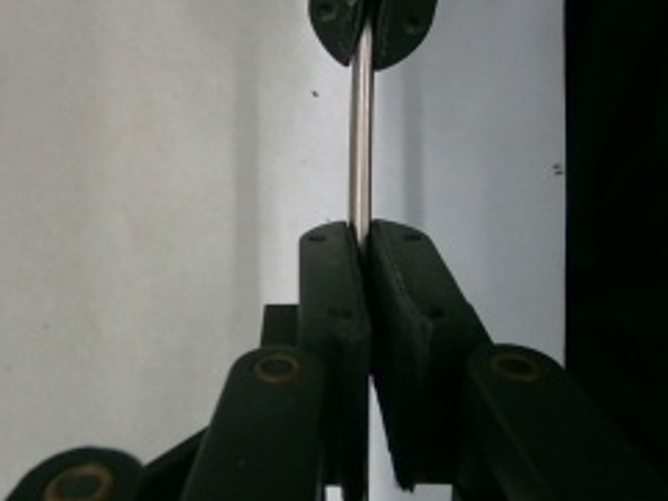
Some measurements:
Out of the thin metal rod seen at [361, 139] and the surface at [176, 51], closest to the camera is the thin metal rod seen at [361, 139].
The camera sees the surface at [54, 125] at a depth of 0.152 m.
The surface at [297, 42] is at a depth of 0.153 m.
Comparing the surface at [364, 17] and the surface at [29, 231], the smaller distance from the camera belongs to the surface at [364, 17].
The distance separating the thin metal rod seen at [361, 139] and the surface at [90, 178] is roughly 0.088 m.
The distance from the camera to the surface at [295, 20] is 0.153 m.
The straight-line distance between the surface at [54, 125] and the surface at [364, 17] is 0.095 m.
